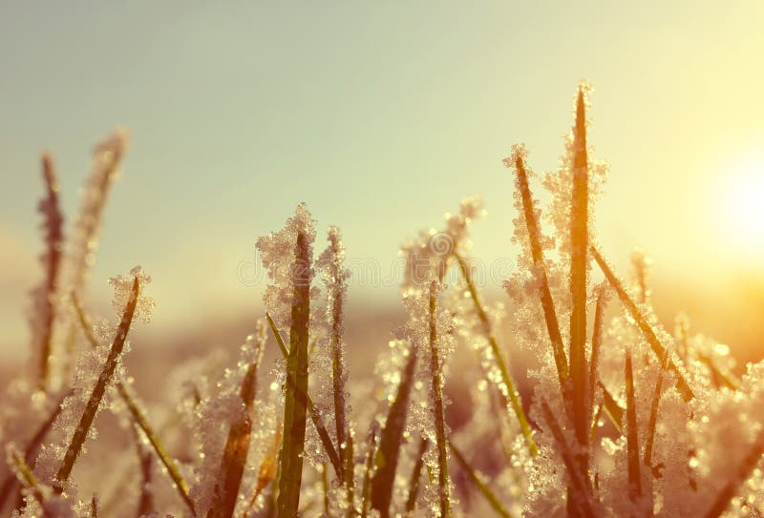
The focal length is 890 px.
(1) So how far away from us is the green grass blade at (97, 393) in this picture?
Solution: 4.8 inches
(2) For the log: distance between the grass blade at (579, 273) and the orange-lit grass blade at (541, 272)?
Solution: 0.3 inches
